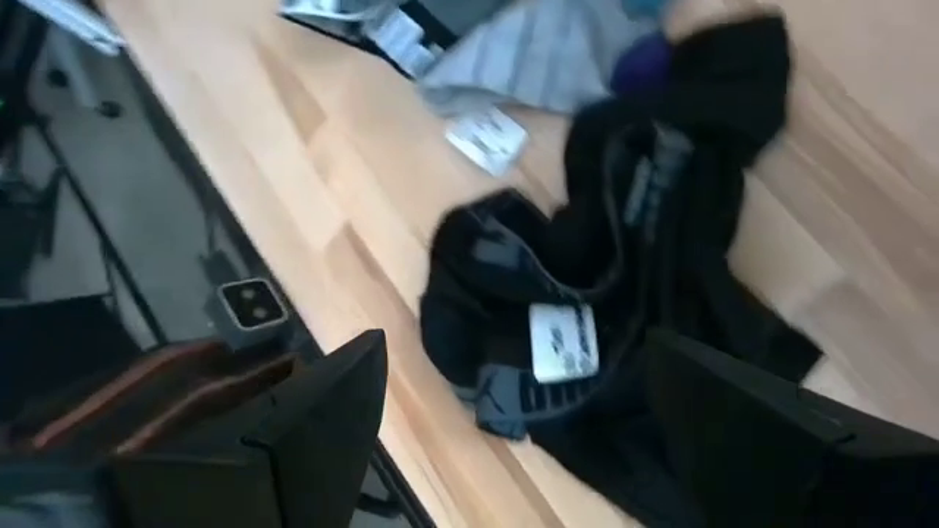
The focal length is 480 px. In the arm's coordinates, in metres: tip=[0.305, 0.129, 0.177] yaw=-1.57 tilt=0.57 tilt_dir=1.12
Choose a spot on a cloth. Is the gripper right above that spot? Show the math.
Cloth: at (624, 254)
Where the gripper would land: (644, 273)
Error right in the picture ≈ -0.010 m
Error up in the picture ≈ 0.008 m
Picture right, in the arm's axes = (cos(yaw), sin(yaw)) = (cos(-1.57), sin(-1.57)) = (0.001, -1.000)
Picture up, in the arm's axes = (-sin(yaw), cos(yaw)) = (1.000, 0.001)
Move = error right × picture right + error up × picture up = -0.010 × (0.001, -1.000) + 0.008 × (1.000, 0.001) = (0.008, 0.010) m
New position = tip + move = (0.305, 0.129) + (0.008, 0.010) = (0.313, 0.139) m
Length of the move = √(0.008² + 0.010²) = 0.013 m
Lined up (within 0.02 m)? 0.013 < 0.02, so yes
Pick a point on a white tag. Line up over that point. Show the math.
White tag: at (565, 354)
Where the gripper would land: (644, 273)
Error right in the picture ≈ -0.039 m
Error up in the picture ≈ -0.047 m
Picture right, in the arm's axes = (cos(yaw), sin(yaw)) = (cos(-1.57), sin(-1.57)) = (0.001, -1.000)
Picture up, in the arm's axes = (-sin(yaw), cos(yaw)) = (1.000, 0.001)
Move = error right × picture right + error up × picture up = -0.039 × (0.001, -1.000) + (-0.047) × (1.000, 0.001) = (-0.047, 0.039) m
New position = tip + move = (0.305, 0.129) + (-0.047, 0.039) = (0.258, 0.168) m
Length of the move = √((-0.047)² + 0.039²) = 0.061 m
Lined up before the move (within 0.02 m)? 0.061 ≥ 0.02, so no
